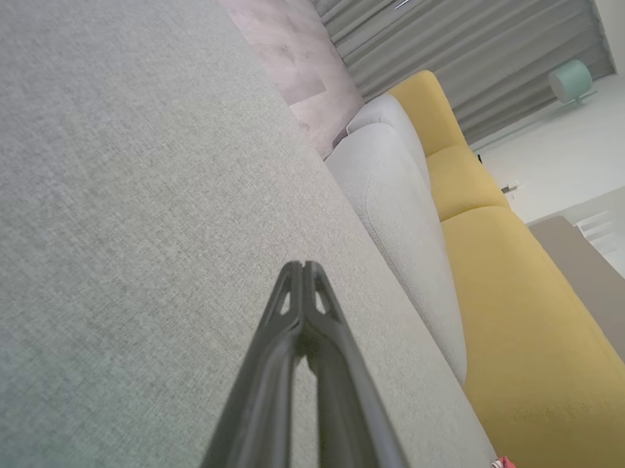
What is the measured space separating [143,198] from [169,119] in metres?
0.064

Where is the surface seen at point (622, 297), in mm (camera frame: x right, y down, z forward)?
(1083, 221, 1136)

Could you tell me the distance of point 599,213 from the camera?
5.444 ft

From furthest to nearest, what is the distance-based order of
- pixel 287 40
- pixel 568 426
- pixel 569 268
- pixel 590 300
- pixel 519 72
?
1. pixel 519 72
2. pixel 287 40
3. pixel 569 268
4. pixel 590 300
5. pixel 568 426

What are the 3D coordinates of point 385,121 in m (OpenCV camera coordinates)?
(0.353, -0.550, 1.632)

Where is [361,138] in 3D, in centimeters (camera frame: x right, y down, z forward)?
(18.3, -36.5, 127.1)

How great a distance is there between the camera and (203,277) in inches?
6.52

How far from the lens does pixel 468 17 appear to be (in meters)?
2.961

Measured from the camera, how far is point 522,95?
3.120 m

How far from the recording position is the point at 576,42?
9.341 ft

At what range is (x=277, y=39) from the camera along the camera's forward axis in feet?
5.740

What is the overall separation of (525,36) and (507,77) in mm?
343

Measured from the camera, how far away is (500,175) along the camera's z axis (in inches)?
96.19

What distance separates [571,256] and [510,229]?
1.206 feet

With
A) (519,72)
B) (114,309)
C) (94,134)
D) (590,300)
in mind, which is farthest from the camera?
(519,72)

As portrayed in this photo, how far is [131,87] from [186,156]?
4.7 cm

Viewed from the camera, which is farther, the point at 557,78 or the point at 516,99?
the point at 516,99

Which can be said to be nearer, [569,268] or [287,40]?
[569,268]

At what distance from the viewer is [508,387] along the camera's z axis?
76.6 centimetres

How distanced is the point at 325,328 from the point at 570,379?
0.907m

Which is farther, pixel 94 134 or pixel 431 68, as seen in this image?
pixel 431 68

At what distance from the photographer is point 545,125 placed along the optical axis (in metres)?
2.769

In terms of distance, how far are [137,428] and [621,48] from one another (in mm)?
4085
